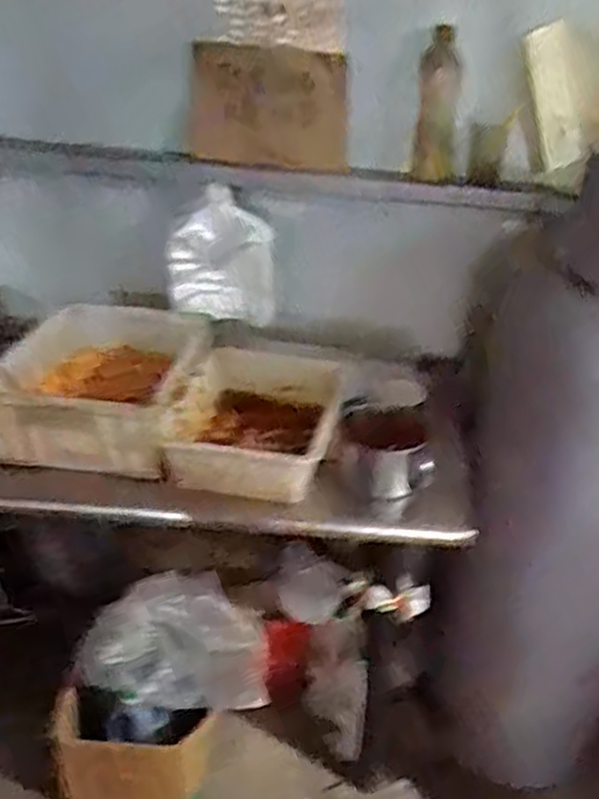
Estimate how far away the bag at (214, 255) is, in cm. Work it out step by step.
Opposite edges: (219, 182), (219, 320)
Physical span ≈ 23.9 cm
Apparent span = 320 - 182 = 138 px
Focal length ≈ 740 px
Depth = focal length · physical span / apparent span = 740 · 23.9 / 138 = 128.2 cm
